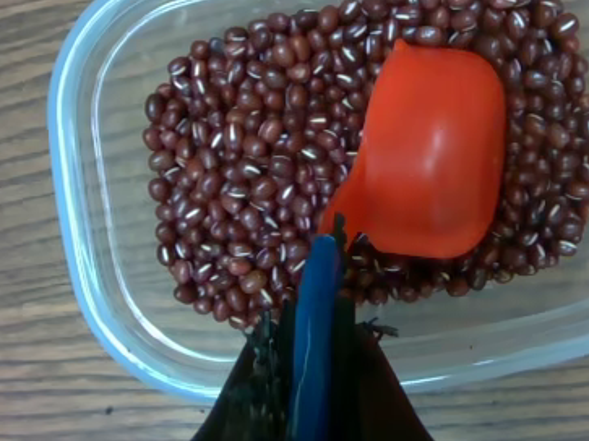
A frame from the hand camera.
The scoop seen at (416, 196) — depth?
About 0.134 meters.
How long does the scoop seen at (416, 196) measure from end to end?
About 0.057 meters.
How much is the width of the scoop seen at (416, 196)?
About 0.039 meters.
